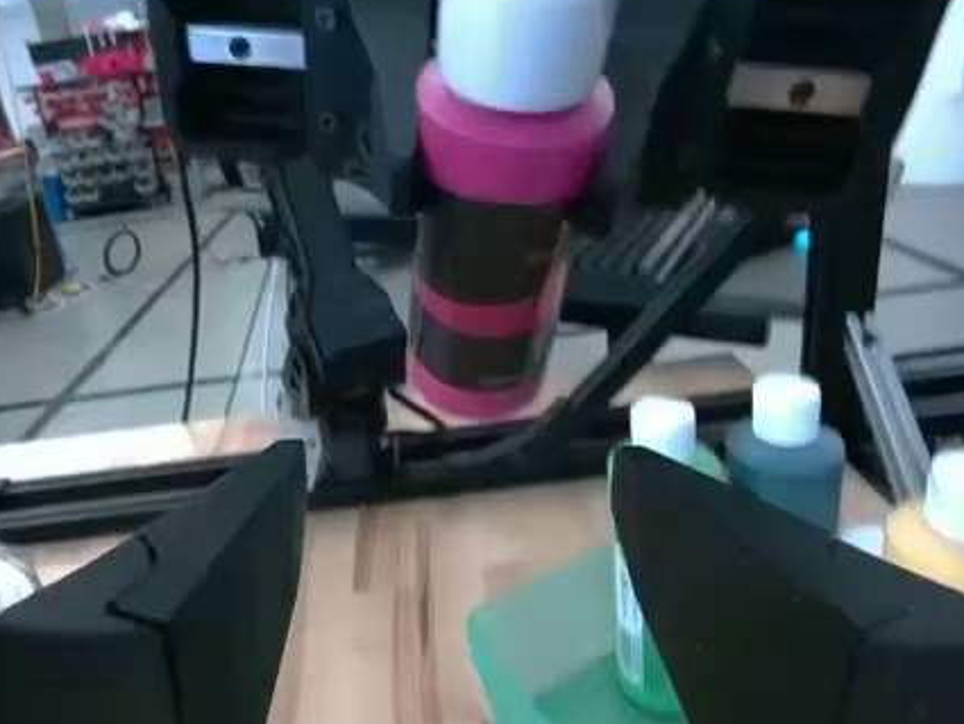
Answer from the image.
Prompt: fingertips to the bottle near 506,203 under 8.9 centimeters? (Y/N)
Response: Y.

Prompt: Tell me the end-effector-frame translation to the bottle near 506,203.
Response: Right: 0.8 centimeters; up: 3.6 centimeters; forward: 2.5 centimeters.

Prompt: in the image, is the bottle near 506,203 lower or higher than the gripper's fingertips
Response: Higher.

